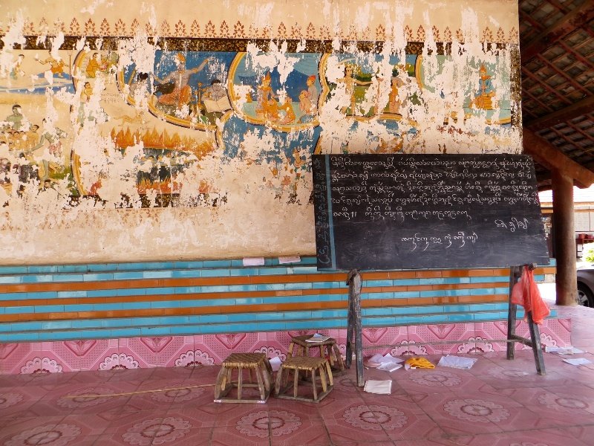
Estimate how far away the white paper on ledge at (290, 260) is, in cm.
443.0
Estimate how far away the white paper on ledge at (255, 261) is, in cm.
441.8
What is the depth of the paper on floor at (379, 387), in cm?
358.0
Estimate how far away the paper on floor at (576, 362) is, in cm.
419.1
